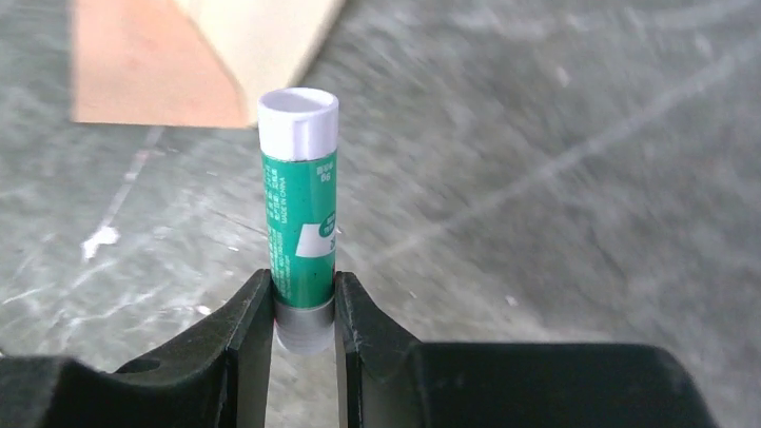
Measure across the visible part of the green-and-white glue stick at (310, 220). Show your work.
Physical span ≈ 1.8 cm
Endpoints: (268, 220), (335, 220)
Apparent span = 335 - 268 = 67 px
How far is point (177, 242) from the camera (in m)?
0.274
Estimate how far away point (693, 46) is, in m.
0.194
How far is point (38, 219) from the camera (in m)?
0.301
